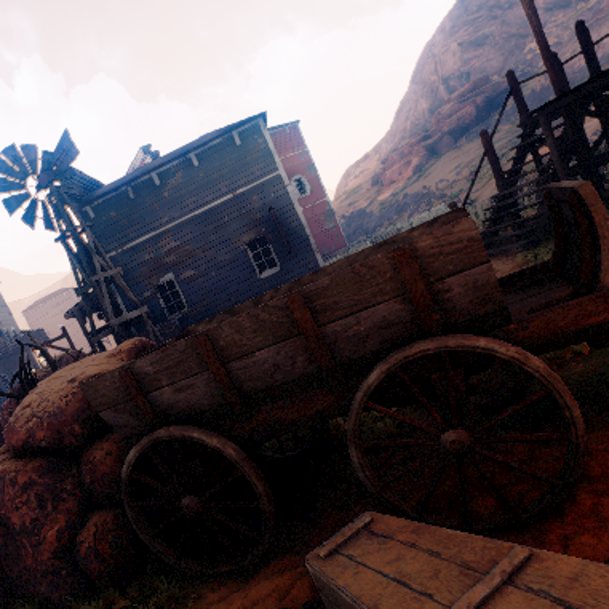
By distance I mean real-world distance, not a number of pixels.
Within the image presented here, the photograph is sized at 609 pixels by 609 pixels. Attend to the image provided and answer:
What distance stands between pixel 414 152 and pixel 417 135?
4.68 metres

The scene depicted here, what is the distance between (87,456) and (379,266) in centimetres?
301

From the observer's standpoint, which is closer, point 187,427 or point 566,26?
point 187,427

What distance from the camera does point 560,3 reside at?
201 ft

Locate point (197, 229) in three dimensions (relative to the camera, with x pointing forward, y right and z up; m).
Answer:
(20.10, -4.31, 2.86)

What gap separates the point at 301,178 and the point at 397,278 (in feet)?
127

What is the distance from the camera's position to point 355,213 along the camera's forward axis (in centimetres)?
5857

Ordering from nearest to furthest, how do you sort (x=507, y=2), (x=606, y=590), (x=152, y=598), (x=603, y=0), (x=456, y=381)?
(x=606, y=590) < (x=456, y=381) < (x=152, y=598) < (x=603, y=0) < (x=507, y=2)

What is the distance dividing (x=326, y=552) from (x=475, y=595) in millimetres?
809

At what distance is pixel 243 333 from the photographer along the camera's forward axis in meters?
3.08

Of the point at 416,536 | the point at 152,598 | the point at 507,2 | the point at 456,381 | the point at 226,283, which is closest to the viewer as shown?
the point at 416,536

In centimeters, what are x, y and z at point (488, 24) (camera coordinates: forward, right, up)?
(6758, 2057, 3195)

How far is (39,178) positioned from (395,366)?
596 inches

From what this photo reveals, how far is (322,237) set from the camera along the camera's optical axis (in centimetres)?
4061

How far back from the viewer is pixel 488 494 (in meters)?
3.23

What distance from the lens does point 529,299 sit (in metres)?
3.41

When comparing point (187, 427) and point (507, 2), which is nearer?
point (187, 427)

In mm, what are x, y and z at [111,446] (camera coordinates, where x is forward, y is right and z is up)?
(4178, -1702, -1250)

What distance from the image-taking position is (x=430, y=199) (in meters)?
45.0

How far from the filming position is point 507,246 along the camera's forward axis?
442 inches

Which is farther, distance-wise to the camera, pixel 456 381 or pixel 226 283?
pixel 226 283

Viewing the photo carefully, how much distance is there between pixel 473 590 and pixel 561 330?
1.42 meters

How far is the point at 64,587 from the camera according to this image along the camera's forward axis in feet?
12.0
